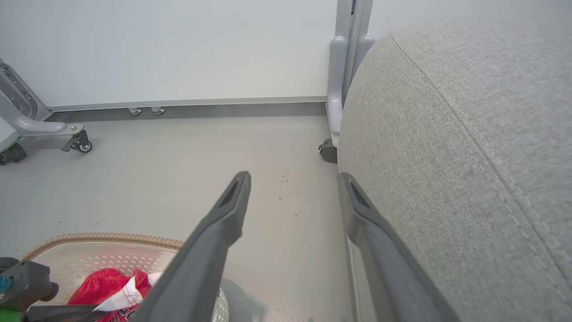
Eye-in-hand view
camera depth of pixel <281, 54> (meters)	0.559
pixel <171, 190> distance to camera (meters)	0.529
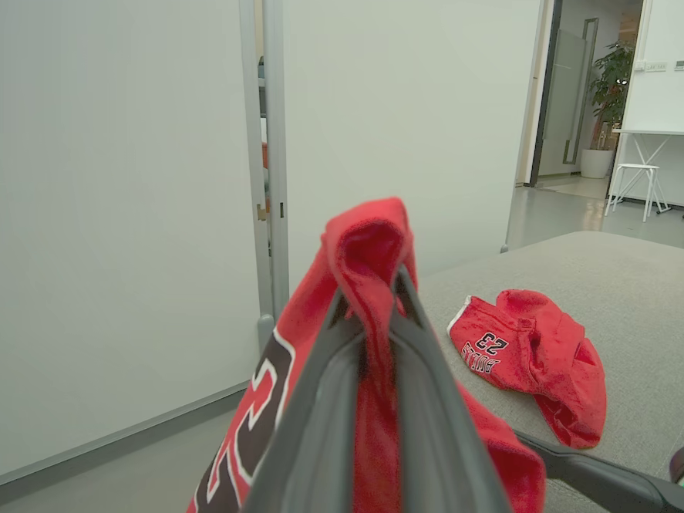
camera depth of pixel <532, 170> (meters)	4.328
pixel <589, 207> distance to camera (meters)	3.480
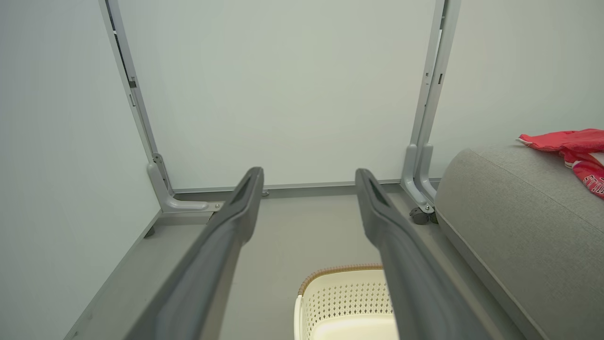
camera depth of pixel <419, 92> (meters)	0.811
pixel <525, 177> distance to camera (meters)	0.478
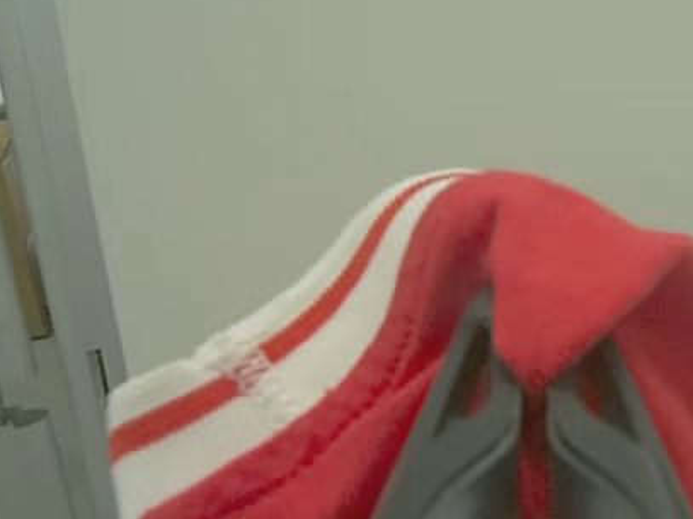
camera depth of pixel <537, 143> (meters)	0.536
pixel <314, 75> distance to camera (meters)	0.501
